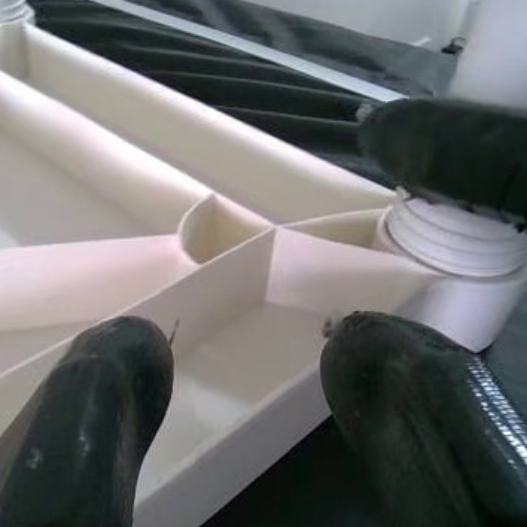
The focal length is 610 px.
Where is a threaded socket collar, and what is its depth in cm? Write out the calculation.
Position in the image: (454, 241)
Endpoints: (386, 219), (524, 262)
Apparent size = sqrt((524 - 386)^2 + (262 - 219)^2) = 145 px
Actual size: about 4.4 cm
Depth = focal length * actual size / apparent size = 610 * 4.4 / 145 = 18.5 cm
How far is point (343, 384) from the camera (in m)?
0.092
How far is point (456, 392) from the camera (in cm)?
6.6
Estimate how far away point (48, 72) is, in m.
0.324
